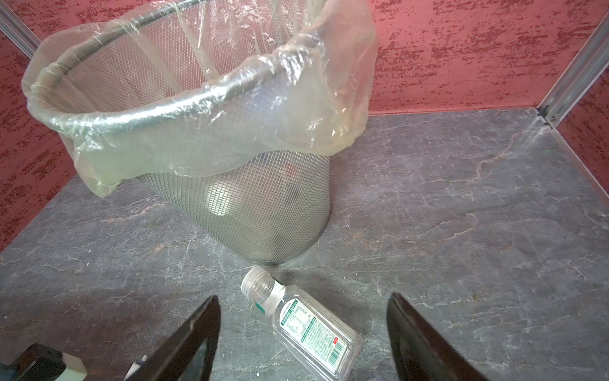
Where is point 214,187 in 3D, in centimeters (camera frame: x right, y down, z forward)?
(-7.4, 0.2, 18.2)

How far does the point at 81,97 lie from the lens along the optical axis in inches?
7.78

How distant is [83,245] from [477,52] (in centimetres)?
85.9

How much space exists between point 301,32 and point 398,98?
44.8 cm

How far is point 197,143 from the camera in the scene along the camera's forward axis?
0.413 ft

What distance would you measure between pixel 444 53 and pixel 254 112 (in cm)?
46.8

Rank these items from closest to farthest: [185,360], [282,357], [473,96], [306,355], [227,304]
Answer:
[185,360] < [306,355] < [282,357] < [227,304] < [473,96]

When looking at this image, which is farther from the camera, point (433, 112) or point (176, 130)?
point (433, 112)

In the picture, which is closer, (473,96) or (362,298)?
(362,298)

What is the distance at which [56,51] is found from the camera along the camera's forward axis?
0.661 feet

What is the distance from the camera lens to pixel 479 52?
407 millimetres

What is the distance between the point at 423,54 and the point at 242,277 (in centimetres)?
51.4

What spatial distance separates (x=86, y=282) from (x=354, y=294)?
1.548 ft

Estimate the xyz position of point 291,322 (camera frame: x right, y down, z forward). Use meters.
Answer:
(-0.011, 0.145, 0.242)

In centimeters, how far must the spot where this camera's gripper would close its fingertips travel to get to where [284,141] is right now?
9.6

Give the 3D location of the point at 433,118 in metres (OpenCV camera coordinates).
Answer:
(0.290, -0.136, 0.469)

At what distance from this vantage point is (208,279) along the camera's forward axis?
13.76 inches

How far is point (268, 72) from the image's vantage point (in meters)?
0.117

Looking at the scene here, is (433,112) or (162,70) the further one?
(433,112)

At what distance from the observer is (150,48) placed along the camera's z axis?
26.8cm

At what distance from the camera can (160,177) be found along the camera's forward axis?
0.167 metres

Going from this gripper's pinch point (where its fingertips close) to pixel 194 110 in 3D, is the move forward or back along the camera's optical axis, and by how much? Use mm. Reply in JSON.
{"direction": "forward", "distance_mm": 19}

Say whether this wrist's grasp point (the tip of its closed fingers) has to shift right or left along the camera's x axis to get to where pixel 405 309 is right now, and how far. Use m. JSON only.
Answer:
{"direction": "right", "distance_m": 0.040}

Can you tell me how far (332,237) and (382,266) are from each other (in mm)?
85

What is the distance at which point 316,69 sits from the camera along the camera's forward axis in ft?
0.417

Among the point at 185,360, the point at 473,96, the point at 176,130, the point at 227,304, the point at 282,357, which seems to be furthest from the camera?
the point at 473,96

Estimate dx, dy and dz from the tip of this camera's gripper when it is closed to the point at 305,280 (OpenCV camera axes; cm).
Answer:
(0.8, 8.4, 22.8)
